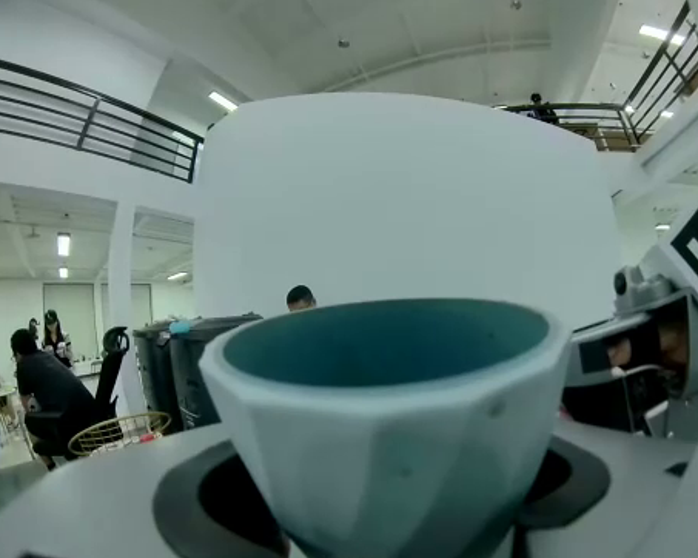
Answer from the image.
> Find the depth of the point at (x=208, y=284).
2.51 m
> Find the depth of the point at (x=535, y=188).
1.08 m
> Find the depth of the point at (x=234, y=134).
2.56 m
